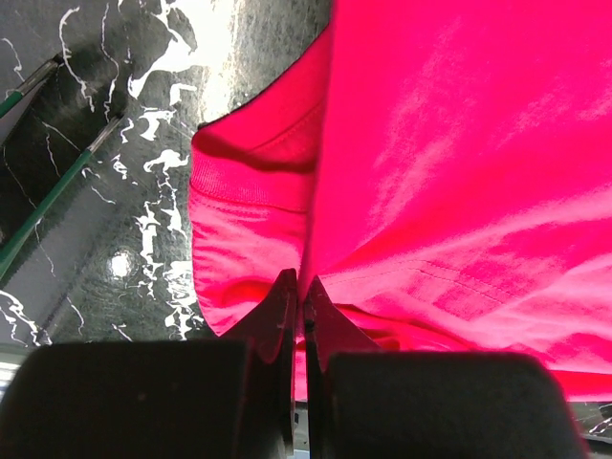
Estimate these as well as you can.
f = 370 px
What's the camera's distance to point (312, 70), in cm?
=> 14.0 cm or so.
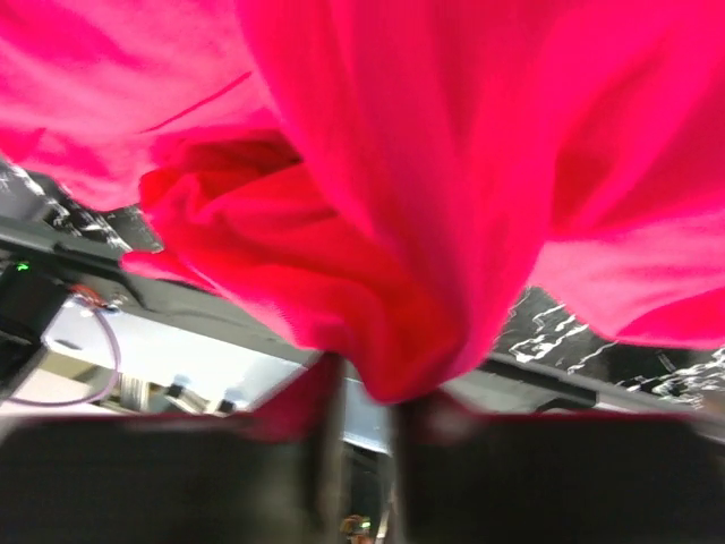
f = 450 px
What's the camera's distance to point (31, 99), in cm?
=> 14.3 cm or so.
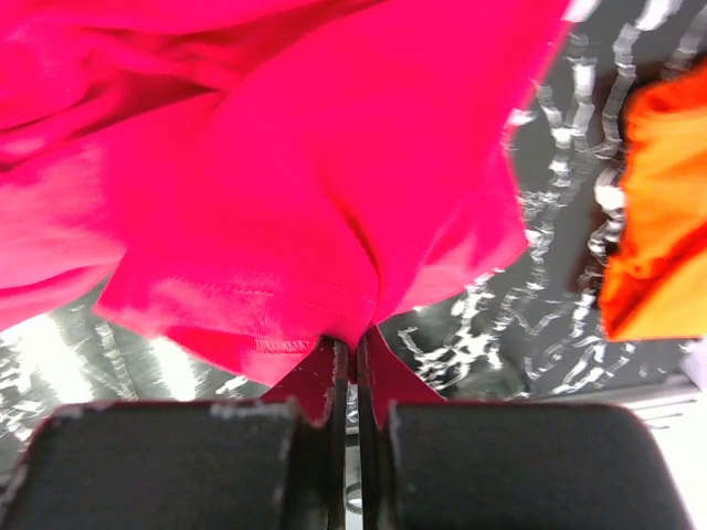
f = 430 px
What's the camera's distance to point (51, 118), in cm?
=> 17.3 cm or so.
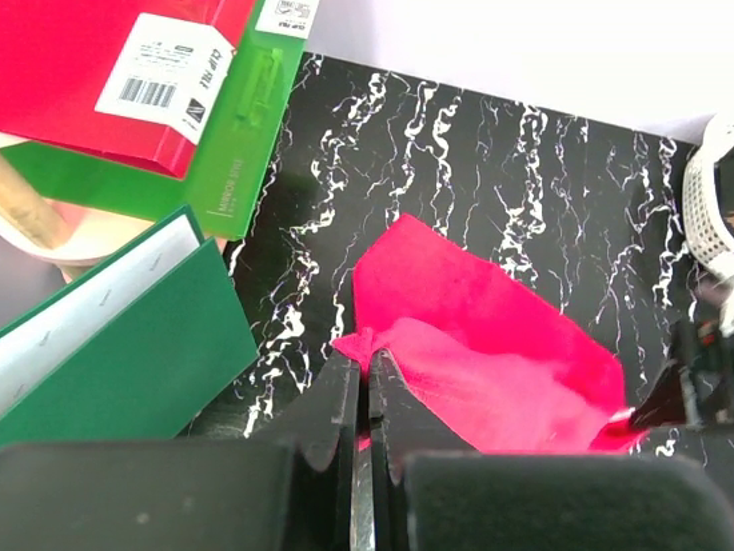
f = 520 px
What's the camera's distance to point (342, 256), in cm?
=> 66.2 cm or so.
